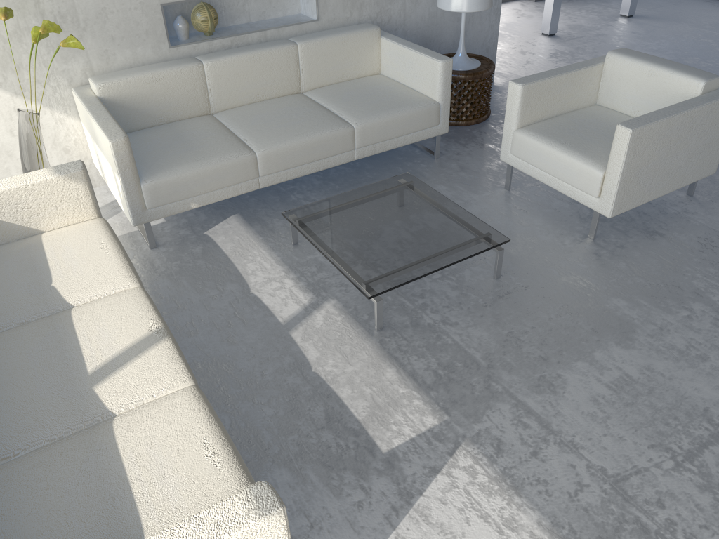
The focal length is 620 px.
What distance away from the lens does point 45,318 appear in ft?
6.78

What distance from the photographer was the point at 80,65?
10.6ft

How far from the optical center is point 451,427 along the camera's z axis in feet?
6.96

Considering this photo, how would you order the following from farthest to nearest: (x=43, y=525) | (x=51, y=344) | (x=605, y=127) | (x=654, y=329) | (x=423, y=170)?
(x=423, y=170)
(x=605, y=127)
(x=654, y=329)
(x=51, y=344)
(x=43, y=525)

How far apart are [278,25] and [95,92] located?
46.5 inches

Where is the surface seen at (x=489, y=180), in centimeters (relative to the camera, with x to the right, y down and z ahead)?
(73, -50, 353)

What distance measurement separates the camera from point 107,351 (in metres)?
1.91

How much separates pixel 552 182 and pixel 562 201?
27cm

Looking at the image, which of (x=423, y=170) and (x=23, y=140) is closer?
(x=23, y=140)

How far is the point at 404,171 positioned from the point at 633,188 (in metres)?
1.29

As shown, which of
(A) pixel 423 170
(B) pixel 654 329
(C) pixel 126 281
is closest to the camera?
(C) pixel 126 281

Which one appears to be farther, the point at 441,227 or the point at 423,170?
the point at 423,170

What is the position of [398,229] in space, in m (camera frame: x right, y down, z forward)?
(0.17, -0.18, 2.79)

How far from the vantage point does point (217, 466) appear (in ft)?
5.13

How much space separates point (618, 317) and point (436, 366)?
813mm

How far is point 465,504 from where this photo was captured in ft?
6.17

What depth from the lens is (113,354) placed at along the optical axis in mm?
1901

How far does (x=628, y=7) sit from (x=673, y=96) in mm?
3716

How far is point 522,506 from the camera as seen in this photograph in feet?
6.14

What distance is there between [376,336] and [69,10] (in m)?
2.23

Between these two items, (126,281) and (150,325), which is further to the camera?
(126,281)

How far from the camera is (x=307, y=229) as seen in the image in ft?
9.19

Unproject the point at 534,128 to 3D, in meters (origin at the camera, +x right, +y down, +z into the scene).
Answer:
(0.89, -0.72, 3.17)
